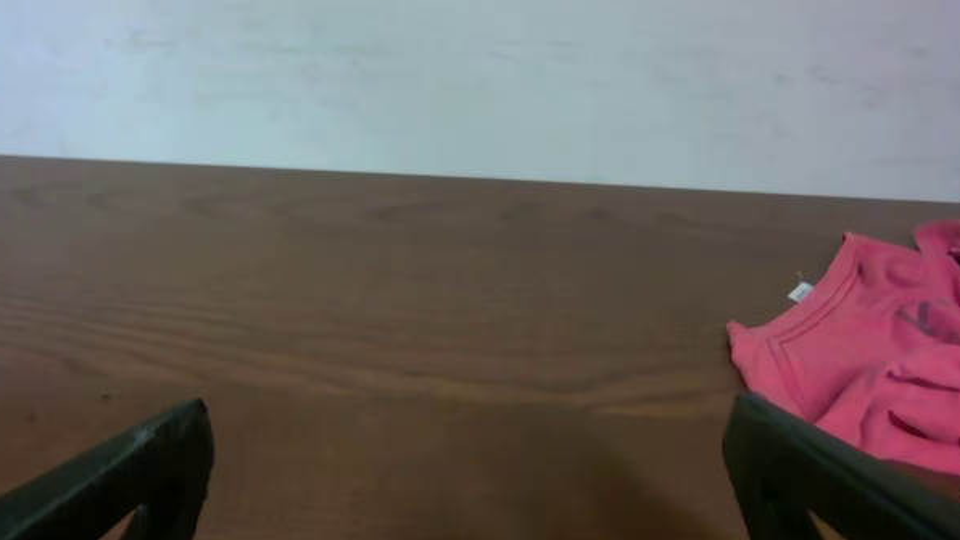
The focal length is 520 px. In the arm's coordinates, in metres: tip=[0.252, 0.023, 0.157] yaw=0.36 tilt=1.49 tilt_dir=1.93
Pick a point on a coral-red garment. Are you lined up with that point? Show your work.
Coral-red garment: pixel (867, 334)
Where the gripper would land if it went straight down: below the image
Error right in the image ≈ 0.284 m
Error up in the image ≈ 0.229 m
Image right, in the arm's axes = (cos(yaw), sin(yaw)) = (cos(0.36), sin(0.36)) = (0.936, 0.352)
Image up, in the arm's axes = (-sin(yaw), cos(yaw)) = (-0.352, 0.936)
Move = error right × image right + error up × image up = 0.284 × (0.936, 0.352) + 0.229 × (-0.352, 0.936) = (0.185, 0.314) m
Target = tip + move = (0.252, 0.023) + (0.185, 0.314) = (0.437, 0.337) m
Length of the move = √(0.185² + 0.314²) = 0.364 m
Lined up (within 0.02 m)? 0.364 ≥ 0.02, so no
